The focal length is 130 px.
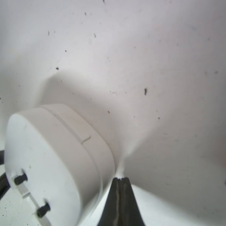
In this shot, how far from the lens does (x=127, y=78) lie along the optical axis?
8.6cm

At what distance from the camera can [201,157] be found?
0.073 metres

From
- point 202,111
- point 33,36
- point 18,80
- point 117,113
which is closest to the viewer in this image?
point 202,111

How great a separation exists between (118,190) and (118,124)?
0.133 ft

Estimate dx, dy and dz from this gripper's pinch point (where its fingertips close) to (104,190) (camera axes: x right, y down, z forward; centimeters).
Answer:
(-1.1, 0.7, 0.6)

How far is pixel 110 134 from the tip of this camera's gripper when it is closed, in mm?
35

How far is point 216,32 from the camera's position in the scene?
6.0cm

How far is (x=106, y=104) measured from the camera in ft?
0.321

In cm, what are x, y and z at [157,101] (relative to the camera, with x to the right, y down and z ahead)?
(2.9, -0.7, 8.0)

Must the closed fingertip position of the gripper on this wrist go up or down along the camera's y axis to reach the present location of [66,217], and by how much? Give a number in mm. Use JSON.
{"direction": "down", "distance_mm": 20}

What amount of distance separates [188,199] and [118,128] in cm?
6.4

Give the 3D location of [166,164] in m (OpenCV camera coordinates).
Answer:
(0.036, 0.032, 0.084)

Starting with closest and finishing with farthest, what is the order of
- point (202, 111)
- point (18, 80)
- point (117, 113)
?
point (202, 111) → point (117, 113) → point (18, 80)

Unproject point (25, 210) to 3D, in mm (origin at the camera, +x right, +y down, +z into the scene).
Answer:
(-155, 161, 232)

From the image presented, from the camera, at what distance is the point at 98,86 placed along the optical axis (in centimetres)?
9.8

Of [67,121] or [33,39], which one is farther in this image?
[33,39]

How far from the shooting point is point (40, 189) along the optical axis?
0.337 ft

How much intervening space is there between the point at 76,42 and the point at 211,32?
89mm

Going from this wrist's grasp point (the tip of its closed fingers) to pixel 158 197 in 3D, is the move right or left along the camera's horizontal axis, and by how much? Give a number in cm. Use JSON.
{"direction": "right", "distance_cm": 2.9}

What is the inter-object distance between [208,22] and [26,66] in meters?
0.162

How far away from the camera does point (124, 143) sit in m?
0.097

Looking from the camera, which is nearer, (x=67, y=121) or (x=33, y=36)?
(x=67, y=121)

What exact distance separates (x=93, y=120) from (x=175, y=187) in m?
0.074

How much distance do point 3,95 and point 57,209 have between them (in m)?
0.169

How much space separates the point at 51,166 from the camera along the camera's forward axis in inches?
3.41

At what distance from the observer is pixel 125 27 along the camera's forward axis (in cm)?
8.1

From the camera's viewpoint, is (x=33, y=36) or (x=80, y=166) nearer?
(x=80, y=166)
